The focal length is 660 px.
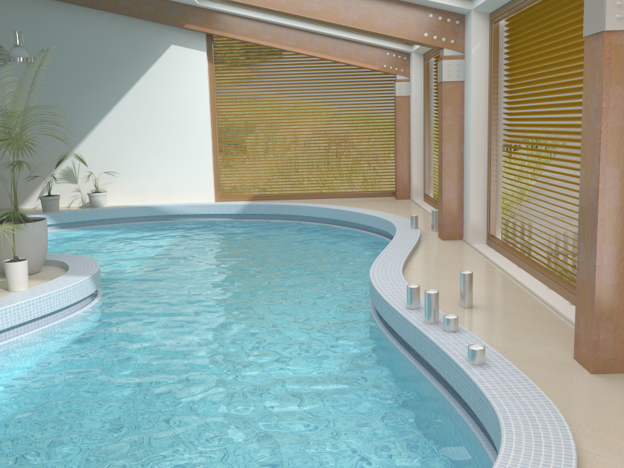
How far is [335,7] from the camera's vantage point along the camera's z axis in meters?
8.84

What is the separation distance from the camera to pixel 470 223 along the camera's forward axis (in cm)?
895

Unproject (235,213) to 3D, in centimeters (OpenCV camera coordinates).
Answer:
(-160, -43, 1374)

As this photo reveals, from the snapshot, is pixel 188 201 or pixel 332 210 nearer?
pixel 332 210

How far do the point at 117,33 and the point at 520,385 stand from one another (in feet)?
40.9

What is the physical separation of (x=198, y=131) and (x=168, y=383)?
994 centimetres

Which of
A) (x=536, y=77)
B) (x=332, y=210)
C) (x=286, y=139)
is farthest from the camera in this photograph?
(x=286, y=139)

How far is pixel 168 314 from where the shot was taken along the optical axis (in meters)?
6.99

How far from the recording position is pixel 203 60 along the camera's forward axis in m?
14.1

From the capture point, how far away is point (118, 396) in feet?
16.0

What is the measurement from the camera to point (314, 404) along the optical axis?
4665 mm

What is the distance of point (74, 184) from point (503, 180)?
11.1 meters

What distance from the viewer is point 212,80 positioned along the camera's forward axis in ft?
47.0

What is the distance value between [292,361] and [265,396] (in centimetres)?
72

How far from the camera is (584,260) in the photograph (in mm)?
4473

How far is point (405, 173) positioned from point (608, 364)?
32.9ft

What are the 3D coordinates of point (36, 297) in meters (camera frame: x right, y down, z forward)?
(-2.73, 0.63, 6.49)

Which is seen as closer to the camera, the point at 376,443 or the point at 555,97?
the point at 376,443

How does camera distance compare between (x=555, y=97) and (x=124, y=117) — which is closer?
(x=555, y=97)

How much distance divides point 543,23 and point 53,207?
10.2m

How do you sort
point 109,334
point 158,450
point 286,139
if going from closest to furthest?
point 158,450
point 109,334
point 286,139

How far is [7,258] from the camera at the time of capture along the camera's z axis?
767cm

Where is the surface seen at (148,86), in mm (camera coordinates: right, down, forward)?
(-3534, -3186, 14193)
